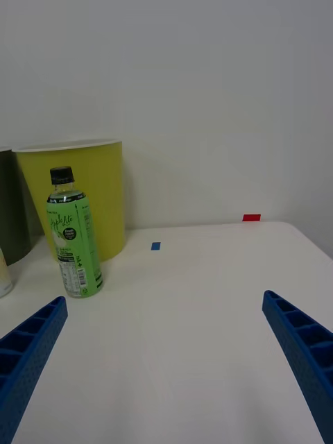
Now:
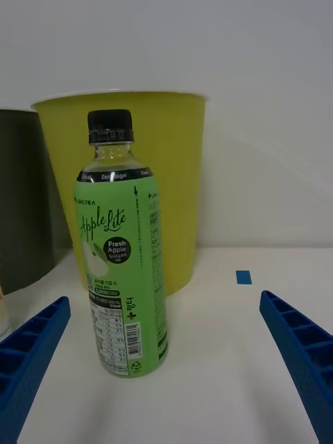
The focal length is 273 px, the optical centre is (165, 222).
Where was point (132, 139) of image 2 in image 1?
[73, 180]
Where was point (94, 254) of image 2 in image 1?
[58, 236]
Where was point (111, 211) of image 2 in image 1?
[65, 216]
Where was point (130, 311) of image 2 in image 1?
[79, 263]
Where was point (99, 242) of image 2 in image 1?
[60, 230]
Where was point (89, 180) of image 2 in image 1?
[53, 202]
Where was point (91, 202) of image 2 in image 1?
[55, 212]
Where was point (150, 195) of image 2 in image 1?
[83, 207]
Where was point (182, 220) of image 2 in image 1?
[112, 214]
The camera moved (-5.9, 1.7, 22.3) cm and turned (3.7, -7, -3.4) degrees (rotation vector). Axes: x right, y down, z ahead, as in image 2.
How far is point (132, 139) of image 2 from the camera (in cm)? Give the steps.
Same point in image 1: (73, 180)
Lens distortion: small
Without the rotation = (73, 180) rotated by (-3.7, 7, 3.4) degrees = (111, 195)
Disparity in y = 195 - 139 = 56 px
Pixels from centre = 195 - 222 = -27 px
Depth = (focal length · move down - pixels from centre · move ahead) / disparity = (273 · 1.7 - (-27) · 22.3) / 56 = (464.1 - (-602.1)) / 56 = 1066.2 / 56 = 19.0 cm
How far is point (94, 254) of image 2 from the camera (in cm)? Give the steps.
Same point in image 1: (58, 236)
Lens distortion: small
Without the rotation = (58, 236) rotated by (-3.7, 7, 3.4) degrees = (93, 248)
Disparity in y = 248 - 254 = -6 px, too small to triangulate
Depth by eye ≈ 18.9 cm
